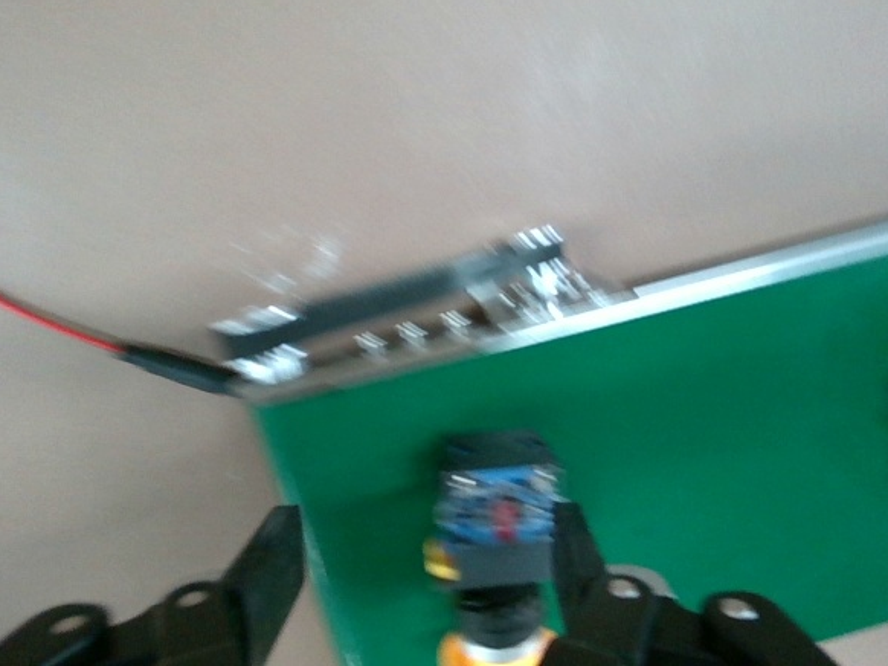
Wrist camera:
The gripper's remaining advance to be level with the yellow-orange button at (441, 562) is 1.6cm.
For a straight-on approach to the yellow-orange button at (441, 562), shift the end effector 0.3cm to the right and 1.9cm down.
